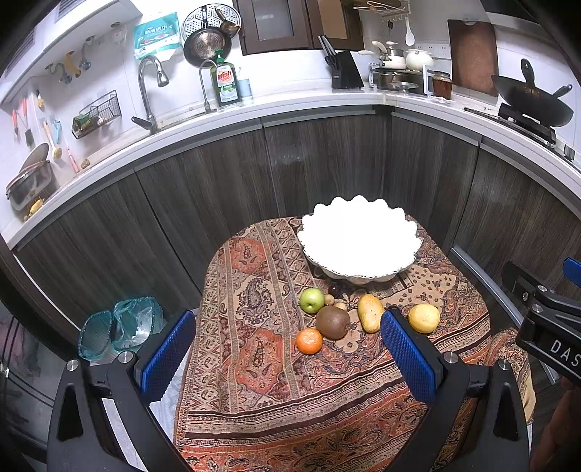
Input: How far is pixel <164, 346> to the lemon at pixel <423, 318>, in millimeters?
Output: 387 mm
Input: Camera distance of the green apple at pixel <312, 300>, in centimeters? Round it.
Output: 40 cm
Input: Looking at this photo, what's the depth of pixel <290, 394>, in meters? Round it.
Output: 0.30 m
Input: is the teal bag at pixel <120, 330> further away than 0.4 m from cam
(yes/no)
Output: yes
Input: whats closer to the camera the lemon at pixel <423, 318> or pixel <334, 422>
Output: pixel <334, 422>
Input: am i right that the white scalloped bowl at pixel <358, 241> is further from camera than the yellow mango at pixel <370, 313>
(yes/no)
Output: yes
